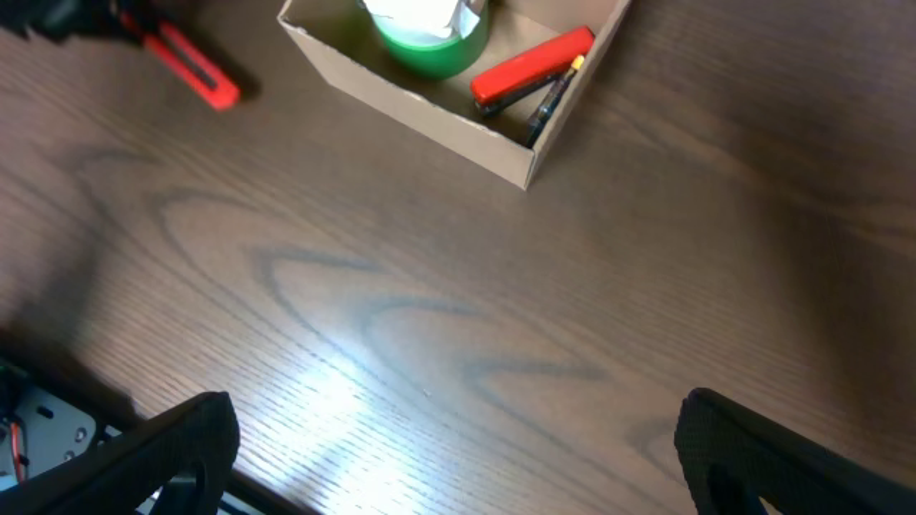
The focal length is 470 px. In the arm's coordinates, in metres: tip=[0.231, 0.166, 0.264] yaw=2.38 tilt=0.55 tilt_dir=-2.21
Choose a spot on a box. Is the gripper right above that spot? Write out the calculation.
Box: at (329, 27)
Spot straight below the gripper: (482, 339)
Gap right in the image: about -0.113 m
Gap up in the image: about 0.233 m
Image right, in the arm's axes = (cos(yaw), sin(yaw)) = (cos(2.38), sin(2.38)) = (-0.724, 0.690)
Image up, in the arm's axes = (-sin(yaw), cos(yaw)) = (-0.690, -0.724)
Move = gap right * image right + gap up * image up = -0.113 * (-0.724, 0.690) + 0.233 * (-0.690, -0.724) = (-0.079, -0.247) m
New position = tip + move = (0.231, 0.166) + (-0.079, -0.247) = (0.152, -0.081) m
Length of the move = sqrt((-0.079)^2 + (-0.247)^2) = 0.259 m
Lined up (within 0.02 m)? 0.259 >= 0.02, so no
